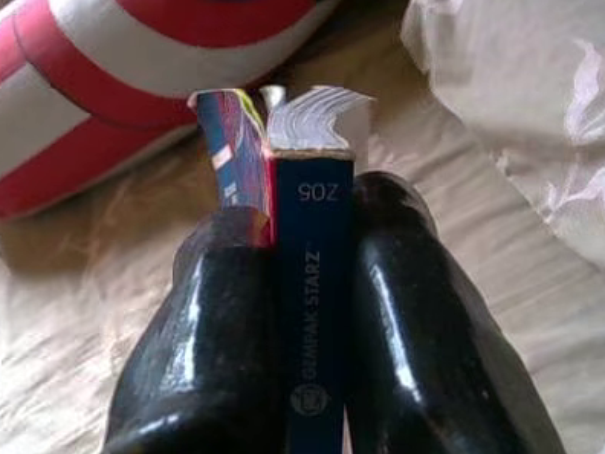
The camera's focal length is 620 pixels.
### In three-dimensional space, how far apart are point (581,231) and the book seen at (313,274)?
0.360 m.

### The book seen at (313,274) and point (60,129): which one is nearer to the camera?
The book seen at (313,274).

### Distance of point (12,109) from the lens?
0.615 m.

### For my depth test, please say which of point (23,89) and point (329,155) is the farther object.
Point (23,89).

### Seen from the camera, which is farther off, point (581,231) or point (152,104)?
Point (152,104).

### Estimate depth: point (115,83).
0.602 m.

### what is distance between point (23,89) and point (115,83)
0.094 m.

